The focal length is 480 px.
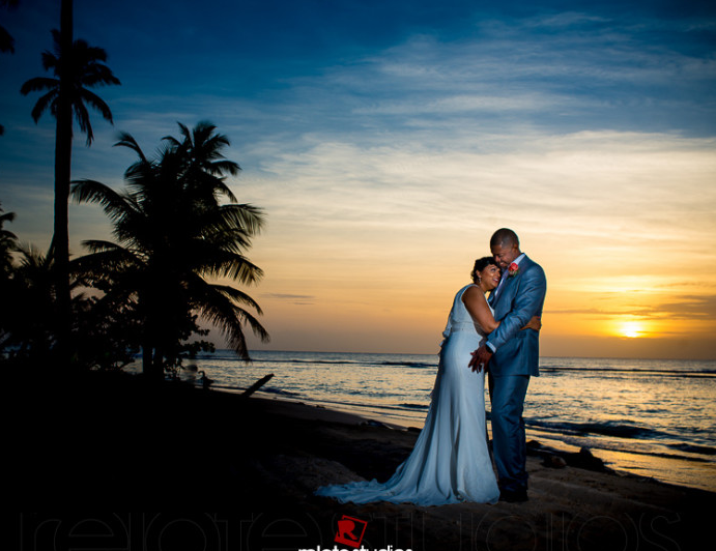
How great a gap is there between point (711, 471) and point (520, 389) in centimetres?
730

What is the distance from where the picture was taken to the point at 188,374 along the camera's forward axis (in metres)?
15.7

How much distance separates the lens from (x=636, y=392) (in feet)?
102

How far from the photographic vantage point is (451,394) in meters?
4.97

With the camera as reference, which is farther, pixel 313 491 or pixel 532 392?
pixel 532 392

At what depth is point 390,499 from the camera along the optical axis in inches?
178

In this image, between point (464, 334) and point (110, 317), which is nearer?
point (464, 334)

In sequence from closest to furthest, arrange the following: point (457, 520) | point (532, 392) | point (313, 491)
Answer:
point (457, 520) < point (313, 491) < point (532, 392)

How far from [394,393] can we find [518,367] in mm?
23497

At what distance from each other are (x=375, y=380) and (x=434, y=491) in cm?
3399

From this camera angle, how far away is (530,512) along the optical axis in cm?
428

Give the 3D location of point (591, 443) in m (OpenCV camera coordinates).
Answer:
(6.10, 4.41, 12.50)

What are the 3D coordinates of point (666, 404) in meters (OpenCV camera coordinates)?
(15.01, 6.28, 23.26)

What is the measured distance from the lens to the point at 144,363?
1384 cm

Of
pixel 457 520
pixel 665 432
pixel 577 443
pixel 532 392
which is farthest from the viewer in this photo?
pixel 532 392

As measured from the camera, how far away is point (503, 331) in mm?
4682

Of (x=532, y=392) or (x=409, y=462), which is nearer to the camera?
(x=409, y=462)

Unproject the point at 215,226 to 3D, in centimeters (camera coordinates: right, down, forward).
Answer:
(-435, -149, 1440)

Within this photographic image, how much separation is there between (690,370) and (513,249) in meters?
77.4

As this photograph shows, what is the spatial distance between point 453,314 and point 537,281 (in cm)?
93

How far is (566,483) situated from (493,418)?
177 cm

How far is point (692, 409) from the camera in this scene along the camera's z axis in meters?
21.0

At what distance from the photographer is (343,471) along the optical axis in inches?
228
